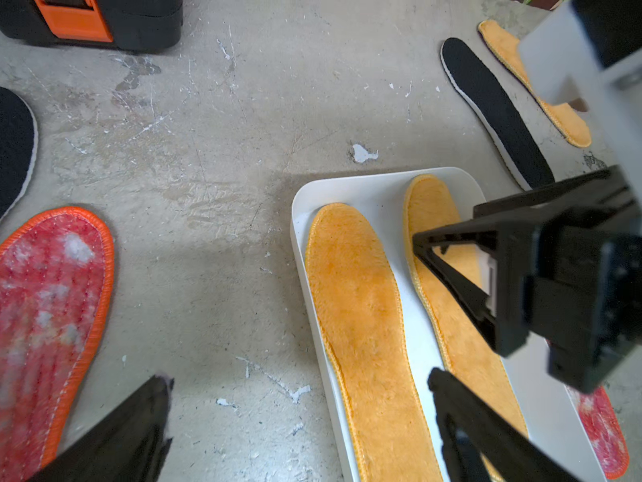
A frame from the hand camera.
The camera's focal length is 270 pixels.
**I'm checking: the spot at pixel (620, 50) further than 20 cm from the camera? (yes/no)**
no

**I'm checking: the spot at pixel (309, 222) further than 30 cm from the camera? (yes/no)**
no

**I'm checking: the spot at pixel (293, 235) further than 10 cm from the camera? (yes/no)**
yes

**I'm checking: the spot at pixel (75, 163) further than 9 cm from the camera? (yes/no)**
yes

